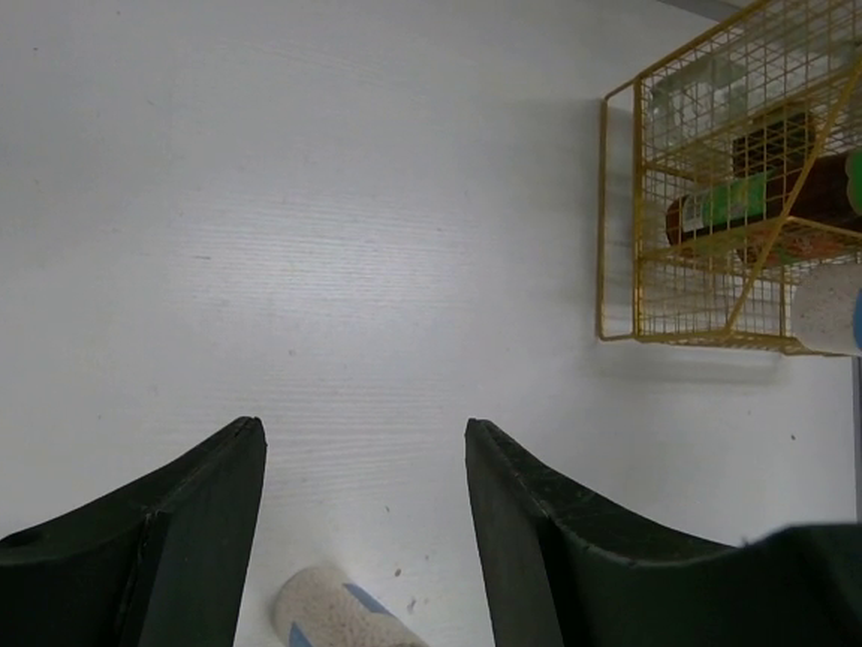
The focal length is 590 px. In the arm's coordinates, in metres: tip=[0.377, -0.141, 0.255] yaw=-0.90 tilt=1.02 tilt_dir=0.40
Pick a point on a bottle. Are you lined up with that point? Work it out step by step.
Bottle: at (829, 198)
Where the gripper would land if it went straight down: (223, 421)
Offset right in the picture ≈ 0.361 m
Offset up in the picture ≈ 0.143 m
Picture right, in the arm's axes = (cos(yaw), sin(yaw)) = (cos(-0.90), sin(-0.90)) = (0.622, -0.783)
Picture up, in the arm's axes = (-sin(yaw), cos(yaw)) = (0.783, 0.622)
Move = offset right × picture right + offset up × picture up = 0.361 × (0.622, -0.783) + 0.143 × (0.783, 0.622) = (0.337, -0.194) m
New position = tip + move = (0.377, -0.141) + (0.337, -0.194) = (0.714, -0.335) m
Length of the move = √(0.337² + (-0.194)²) = 0.389 m
Lined up (within 0.02 m)? 0.389 ≥ 0.02, so no
